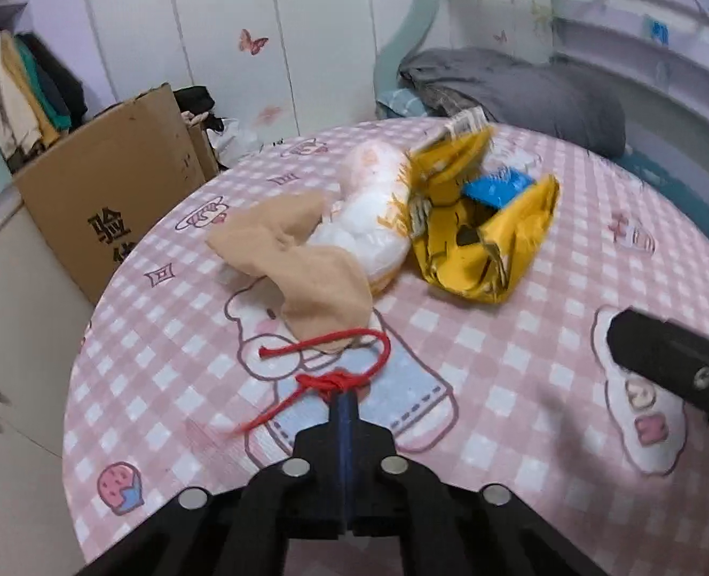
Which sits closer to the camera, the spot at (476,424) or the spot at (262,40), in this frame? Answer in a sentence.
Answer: The closer one is the spot at (476,424).
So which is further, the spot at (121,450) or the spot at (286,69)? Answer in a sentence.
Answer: It's the spot at (286,69).
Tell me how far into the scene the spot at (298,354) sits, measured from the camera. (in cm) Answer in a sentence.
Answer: I'd estimate 15.1 centimeters.
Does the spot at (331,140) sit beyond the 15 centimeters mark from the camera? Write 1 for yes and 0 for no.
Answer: 1
